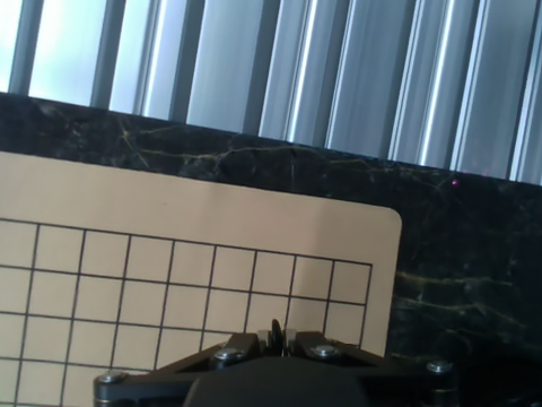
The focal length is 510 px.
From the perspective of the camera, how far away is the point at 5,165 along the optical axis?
26.5 cm

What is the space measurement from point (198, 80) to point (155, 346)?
0.15 meters

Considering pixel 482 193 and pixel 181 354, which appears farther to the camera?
pixel 482 193

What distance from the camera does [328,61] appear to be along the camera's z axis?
289 mm

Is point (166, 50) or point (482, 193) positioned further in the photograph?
point (482, 193)

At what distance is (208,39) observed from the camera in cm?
27.9

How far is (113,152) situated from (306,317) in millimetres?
140

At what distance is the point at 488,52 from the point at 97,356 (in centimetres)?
28.2

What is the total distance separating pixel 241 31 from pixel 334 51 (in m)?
0.05

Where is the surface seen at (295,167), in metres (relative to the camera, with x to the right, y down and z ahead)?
(0.014, -0.020, 0.287)

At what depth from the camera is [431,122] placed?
0.981ft

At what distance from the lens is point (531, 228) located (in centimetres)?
31.0

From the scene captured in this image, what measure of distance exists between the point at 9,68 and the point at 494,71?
0.27 m

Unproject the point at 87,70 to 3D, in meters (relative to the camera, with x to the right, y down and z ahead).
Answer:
(-0.096, -0.069, 0.270)

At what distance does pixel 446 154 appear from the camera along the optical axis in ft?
0.99

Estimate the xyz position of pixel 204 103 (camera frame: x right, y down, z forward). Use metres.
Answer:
(-0.036, -0.055, 0.280)

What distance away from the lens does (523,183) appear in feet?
1.01

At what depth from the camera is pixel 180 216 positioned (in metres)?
0.28

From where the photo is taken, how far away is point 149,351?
280 mm

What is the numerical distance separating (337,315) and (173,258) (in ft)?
0.33

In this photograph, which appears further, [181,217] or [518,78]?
[518,78]
